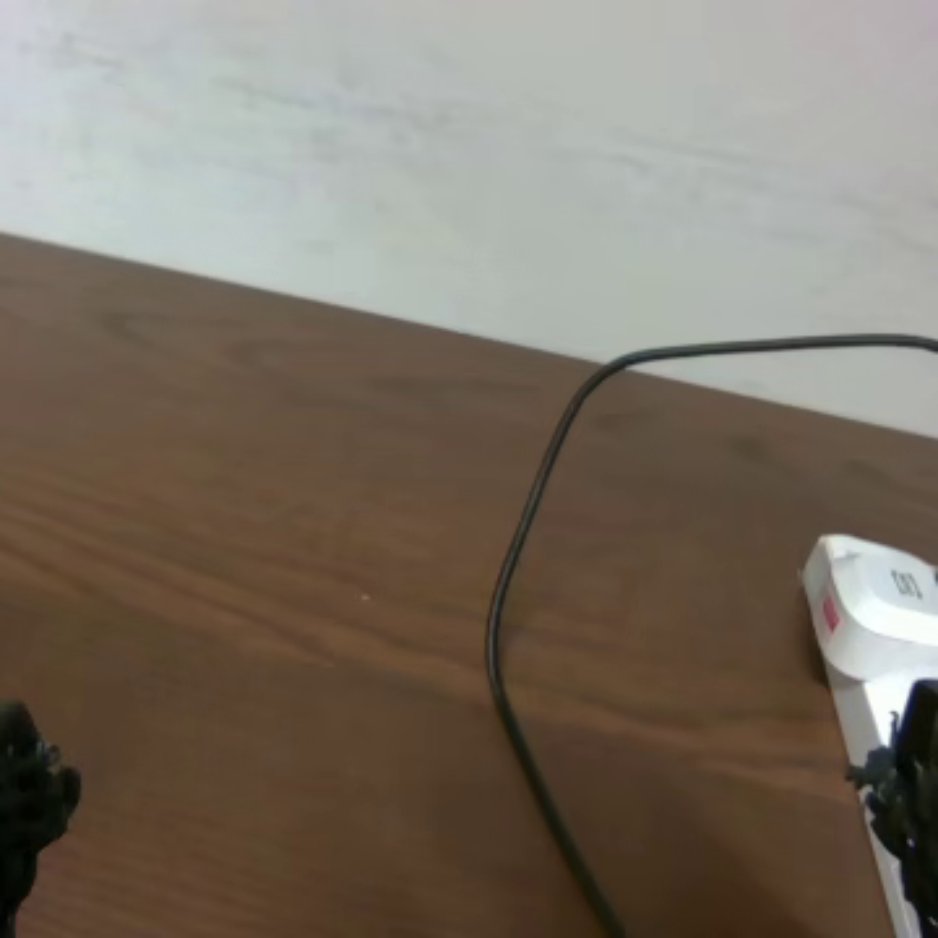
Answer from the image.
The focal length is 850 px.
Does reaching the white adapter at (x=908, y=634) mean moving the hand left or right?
right
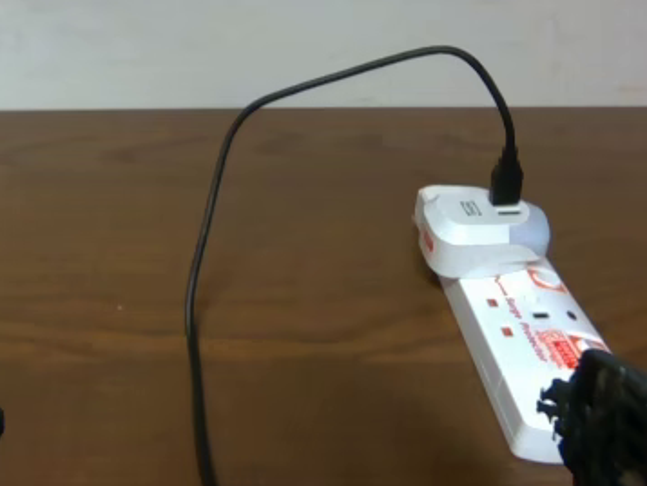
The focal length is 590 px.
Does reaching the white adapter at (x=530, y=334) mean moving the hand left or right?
right
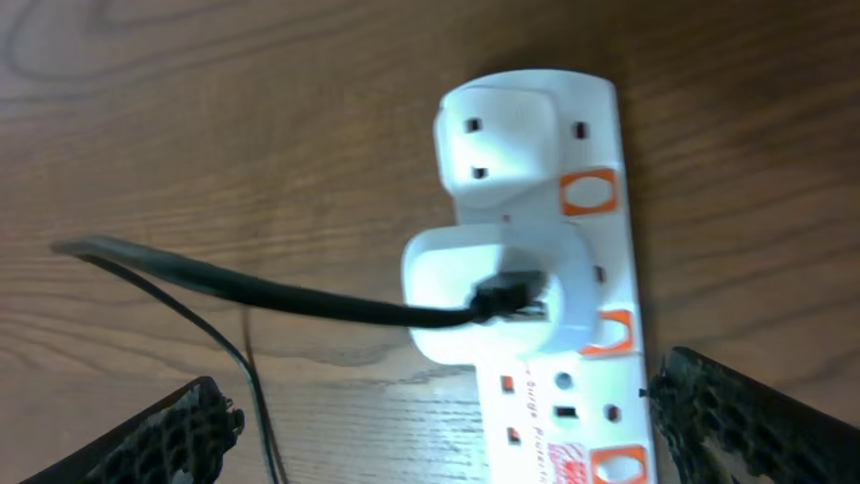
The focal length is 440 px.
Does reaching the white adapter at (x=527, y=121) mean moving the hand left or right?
right
